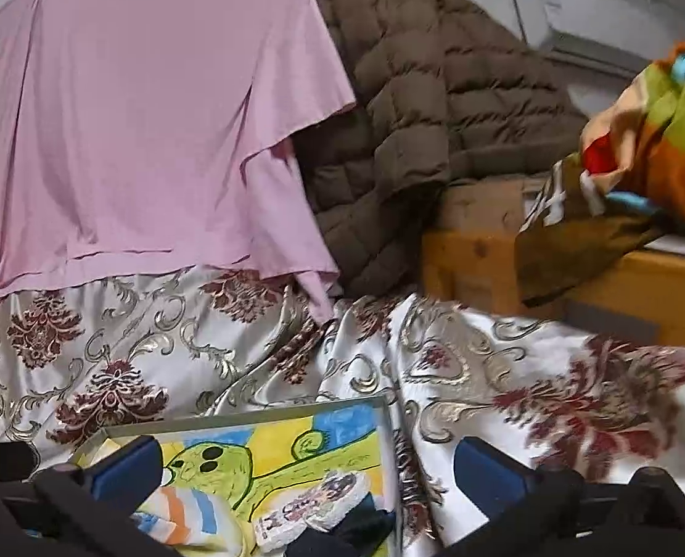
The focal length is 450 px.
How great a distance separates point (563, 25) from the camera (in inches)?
48.17

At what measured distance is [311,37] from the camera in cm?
79.0

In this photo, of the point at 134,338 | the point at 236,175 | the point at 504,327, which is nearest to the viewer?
the point at 504,327

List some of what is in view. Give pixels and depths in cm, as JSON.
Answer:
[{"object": "dark sock", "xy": [347, 534], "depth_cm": 26.3}, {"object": "patterned white sock", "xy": [313, 503], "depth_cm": 31.1}, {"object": "brown quilted jacket", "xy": [433, 105], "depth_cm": 64.9}]

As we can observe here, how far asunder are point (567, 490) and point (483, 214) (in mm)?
588

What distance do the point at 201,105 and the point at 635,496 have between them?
1161 millimetres

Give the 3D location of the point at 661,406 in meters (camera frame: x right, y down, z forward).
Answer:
(0.186, 0.066, 0.209)

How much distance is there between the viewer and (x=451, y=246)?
0.661 metres

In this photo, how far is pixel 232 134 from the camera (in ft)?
3.504

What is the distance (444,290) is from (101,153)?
2.795ft

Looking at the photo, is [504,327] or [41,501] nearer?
[41,501]

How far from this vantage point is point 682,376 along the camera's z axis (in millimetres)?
195

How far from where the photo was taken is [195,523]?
0.817 ft

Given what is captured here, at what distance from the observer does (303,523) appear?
28.9 cm

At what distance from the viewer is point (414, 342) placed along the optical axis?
0.512 m

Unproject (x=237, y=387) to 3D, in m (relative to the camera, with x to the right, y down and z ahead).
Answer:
(-0.144, 0.148, 0.603)

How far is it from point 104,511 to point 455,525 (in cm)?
24.8

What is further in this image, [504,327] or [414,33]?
[414,33]
